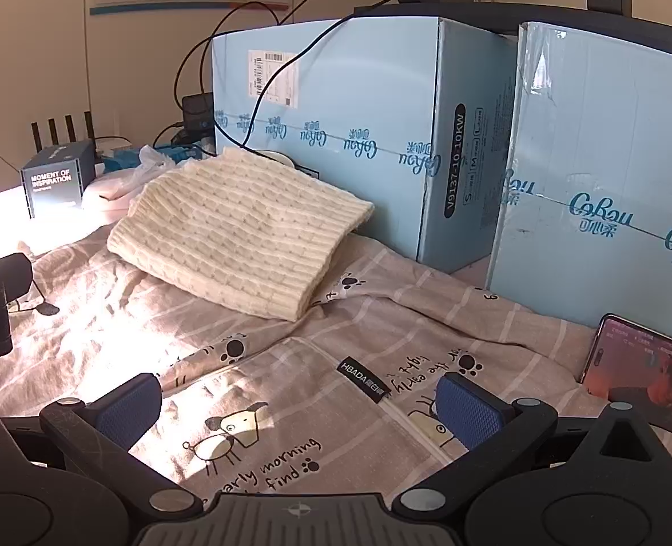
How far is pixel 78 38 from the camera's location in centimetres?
142.7

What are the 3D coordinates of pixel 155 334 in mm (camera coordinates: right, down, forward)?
(-152, 52, 336)

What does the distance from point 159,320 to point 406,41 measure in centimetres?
34.3

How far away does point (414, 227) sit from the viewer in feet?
1.40

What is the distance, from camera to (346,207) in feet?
1.41

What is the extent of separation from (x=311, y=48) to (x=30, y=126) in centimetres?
165.2

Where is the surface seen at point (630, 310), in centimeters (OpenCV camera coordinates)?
(24.7, 3.0, 29.3)

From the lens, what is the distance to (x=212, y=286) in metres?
0.38

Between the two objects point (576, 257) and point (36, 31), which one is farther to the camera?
point (36, 31)

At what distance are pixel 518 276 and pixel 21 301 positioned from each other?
0.48 meters

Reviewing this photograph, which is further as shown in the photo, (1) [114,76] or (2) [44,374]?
(1) [114,76]

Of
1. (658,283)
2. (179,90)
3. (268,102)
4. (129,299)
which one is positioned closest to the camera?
(658,283)

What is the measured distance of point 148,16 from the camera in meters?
1.62

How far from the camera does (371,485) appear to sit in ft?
0.76

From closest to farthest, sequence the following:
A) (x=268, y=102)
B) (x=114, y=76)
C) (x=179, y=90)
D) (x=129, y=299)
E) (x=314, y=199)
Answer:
(x=129, y=299), (x=314, y=199), (x=268, y=102), (x=114, y=76), (x=179, y=90)

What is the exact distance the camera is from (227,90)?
2.104 ft

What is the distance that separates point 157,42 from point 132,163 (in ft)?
4.56

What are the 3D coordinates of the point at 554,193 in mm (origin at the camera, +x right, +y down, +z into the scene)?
(176, -63, 307)

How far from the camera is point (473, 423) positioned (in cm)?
10.7

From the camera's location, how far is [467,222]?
465mm

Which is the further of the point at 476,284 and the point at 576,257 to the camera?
the point at 476,284

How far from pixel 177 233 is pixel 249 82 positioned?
0.972 feet

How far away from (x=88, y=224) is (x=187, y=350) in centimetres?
38.7
